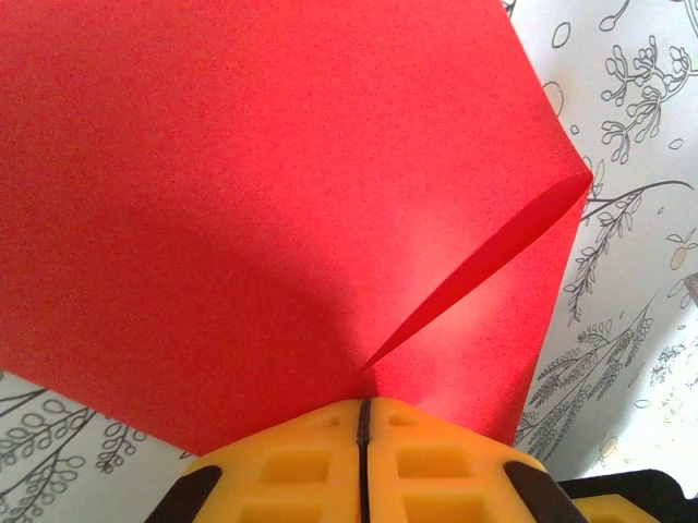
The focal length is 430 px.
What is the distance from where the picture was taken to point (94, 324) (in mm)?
62

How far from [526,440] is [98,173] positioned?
13.1 centimetres

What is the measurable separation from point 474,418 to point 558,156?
6.8 centimetres

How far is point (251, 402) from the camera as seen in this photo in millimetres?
78

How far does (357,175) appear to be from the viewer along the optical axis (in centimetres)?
7.6

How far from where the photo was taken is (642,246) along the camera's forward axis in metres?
0.131

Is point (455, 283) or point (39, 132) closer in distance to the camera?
point (39, 132)

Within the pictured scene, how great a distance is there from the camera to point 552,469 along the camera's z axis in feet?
0.464

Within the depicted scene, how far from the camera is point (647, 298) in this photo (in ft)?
0.462

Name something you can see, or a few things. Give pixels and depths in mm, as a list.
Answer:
- floral table (633, 328): 142 mm

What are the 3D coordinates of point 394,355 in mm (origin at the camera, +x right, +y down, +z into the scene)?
(9, 20, 91)

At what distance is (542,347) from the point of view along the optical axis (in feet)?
0.390

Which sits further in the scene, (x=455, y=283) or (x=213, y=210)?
(x=455, y=283)

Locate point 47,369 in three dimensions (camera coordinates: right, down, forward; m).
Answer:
(-0.044, 0.016, 0.061)

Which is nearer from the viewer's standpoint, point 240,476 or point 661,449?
point 240,476

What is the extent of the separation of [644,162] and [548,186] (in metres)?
0.042

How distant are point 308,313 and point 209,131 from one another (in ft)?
0.116

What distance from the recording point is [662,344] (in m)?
0.156
